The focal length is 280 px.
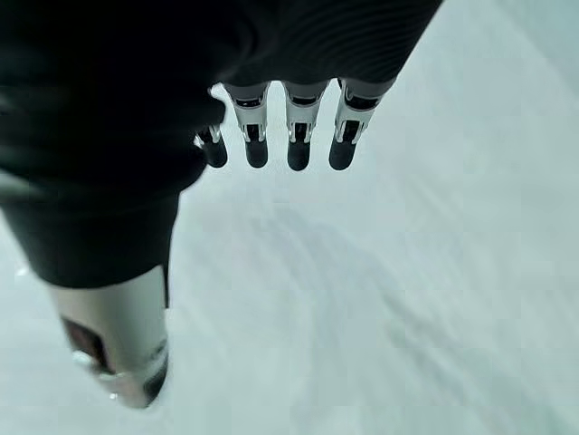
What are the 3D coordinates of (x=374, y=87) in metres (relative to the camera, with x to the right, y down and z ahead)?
(0.034, -0.050, 0.099)

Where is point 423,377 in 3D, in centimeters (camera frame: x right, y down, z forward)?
(15.2, 14.9, 29.3)

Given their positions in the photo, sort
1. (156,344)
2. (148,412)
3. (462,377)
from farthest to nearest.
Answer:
(462,377) > (148,412) > (156,344)

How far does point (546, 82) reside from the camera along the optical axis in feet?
1.365

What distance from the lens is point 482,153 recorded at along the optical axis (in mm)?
364

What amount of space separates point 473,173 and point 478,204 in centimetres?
3.9

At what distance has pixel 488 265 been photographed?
0.343 m

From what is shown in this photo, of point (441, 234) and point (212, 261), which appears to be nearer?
point (212, 261)

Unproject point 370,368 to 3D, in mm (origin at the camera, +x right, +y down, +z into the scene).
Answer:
(91, 131, 274)

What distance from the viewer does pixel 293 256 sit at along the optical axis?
263 mm

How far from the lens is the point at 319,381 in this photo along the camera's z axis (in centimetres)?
25.6

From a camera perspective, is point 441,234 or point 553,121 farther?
point 553,121

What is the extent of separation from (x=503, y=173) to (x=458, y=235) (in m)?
0.123

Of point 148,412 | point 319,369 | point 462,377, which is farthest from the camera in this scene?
point 462,377

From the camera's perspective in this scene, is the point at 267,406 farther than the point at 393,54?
Yes

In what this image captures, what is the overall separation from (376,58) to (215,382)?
0.236 m

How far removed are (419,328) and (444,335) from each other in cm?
3.5

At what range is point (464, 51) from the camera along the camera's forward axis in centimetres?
37.5

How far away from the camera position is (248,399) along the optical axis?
234mm

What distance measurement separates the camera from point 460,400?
304 millimetres

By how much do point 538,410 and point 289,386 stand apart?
0.335m

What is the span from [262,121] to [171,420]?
221 millimetres

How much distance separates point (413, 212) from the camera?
1.035ft
